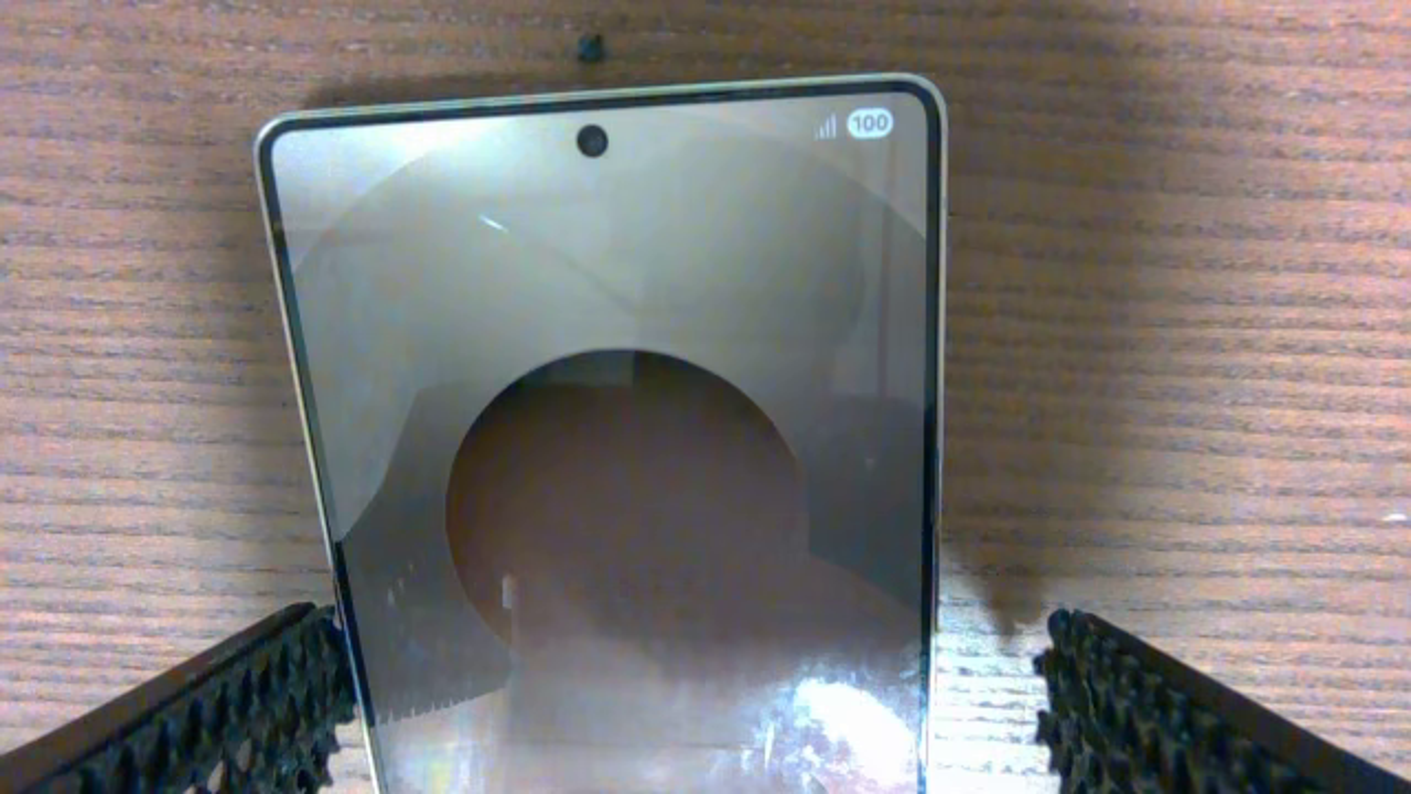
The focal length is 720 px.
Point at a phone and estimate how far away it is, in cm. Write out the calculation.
Location: (609, 279)
Endpoints: (306, 436), (937, 433)
Size in the image = √((937 − 306)² + (436 − 433)²) = 631 px
Actual size ≈ 7.7 cm
Distance = focal length × actual size ÷ size in the image = 720 × 7.7 ÷ 631 = 8.8 cm
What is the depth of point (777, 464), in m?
0.089
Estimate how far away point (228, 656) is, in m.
0.076
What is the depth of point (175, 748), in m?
0.066
